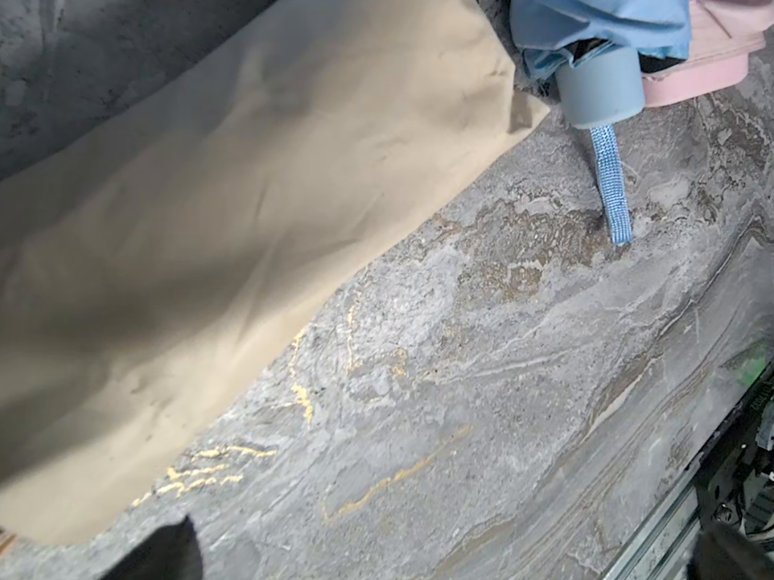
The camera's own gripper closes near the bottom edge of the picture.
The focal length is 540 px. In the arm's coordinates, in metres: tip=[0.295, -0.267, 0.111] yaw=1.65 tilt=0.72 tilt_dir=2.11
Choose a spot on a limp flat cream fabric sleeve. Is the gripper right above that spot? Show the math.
Limp flat cream fabric sleeve: pixel (190, 265)
Where the gripper would land: (256, 380)
Offset right in the picture: about -0.027 m
Offset up in the picture: about 0.045 m
Picture right, in the arm's axes = (cos(yaw), sin(yaw)) = (cos(1.65), sin(1.65)) = (-0.079, 0.997)
Picture up, in the arm's axes = (-sin(yaw), cos(yaw)) = (-0.997, -0.079)
Move = offset right * picture right + offset up * picture up = -0.027 * (-0.079, 0.997) + 0.045 * (-0.997, -0.079) = (-0.043, -0.030) m
Target = tip + move = (0.295, -0.267) + (-0.043, -0.030) = (0.252, -0.297) m
Length of the move = sqrt((-0.043)^2 + (-0.030)^2) = 0.052 m
Lined up (within 0.02 m)? 0.052 >= 0.02, so no
